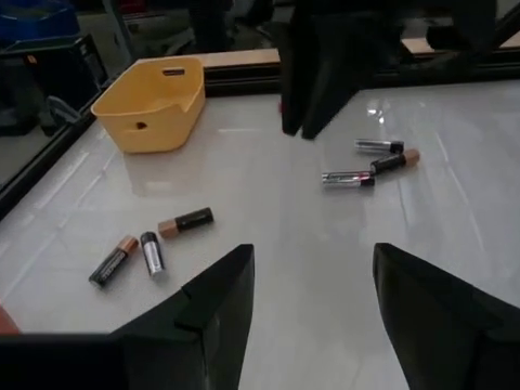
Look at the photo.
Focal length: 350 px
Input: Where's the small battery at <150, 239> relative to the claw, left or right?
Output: left
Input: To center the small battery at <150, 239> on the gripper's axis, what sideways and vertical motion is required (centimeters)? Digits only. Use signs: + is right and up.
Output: (-12.3, -8.1)
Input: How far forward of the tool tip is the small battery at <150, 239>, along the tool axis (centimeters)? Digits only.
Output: 17.5
